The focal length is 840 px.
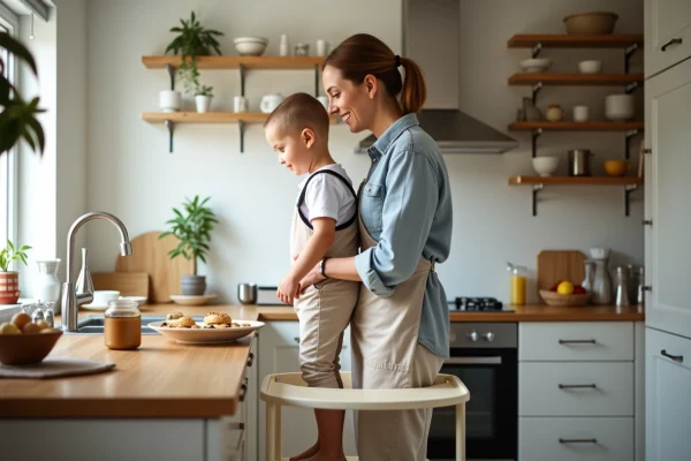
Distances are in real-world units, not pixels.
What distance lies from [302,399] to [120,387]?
40 cm

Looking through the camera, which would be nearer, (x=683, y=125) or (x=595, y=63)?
(x=683, y=125)

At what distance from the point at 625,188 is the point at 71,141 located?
2711 mm

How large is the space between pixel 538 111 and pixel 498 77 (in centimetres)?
29

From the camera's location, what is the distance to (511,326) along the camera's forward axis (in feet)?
11.9

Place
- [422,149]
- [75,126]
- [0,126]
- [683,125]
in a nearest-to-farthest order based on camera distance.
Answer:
[0,126] < [422,149] < [683,125] < [75,126]

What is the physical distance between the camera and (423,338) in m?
1.92

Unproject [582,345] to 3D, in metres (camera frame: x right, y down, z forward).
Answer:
(1.03, 0.50, 3.64)

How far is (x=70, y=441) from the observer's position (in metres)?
1.44

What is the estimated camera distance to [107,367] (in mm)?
1765

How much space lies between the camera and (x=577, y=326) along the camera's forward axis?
3.63m

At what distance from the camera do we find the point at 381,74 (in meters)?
1.98

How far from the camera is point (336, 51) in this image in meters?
2.00

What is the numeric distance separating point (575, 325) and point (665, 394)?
457mm

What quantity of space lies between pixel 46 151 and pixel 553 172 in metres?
2.38

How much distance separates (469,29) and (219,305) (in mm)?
1860

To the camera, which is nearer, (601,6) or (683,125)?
(683,125)

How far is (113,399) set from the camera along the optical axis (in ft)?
4.71

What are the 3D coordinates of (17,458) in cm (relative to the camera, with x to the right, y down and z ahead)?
(-57, 39, 145)

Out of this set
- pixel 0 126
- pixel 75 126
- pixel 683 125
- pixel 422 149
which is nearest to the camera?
pixel 0 126

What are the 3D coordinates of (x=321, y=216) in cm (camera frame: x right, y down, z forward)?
(-6, -4, 204)

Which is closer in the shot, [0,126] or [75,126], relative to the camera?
[0,126]

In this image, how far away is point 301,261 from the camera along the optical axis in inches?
80.5
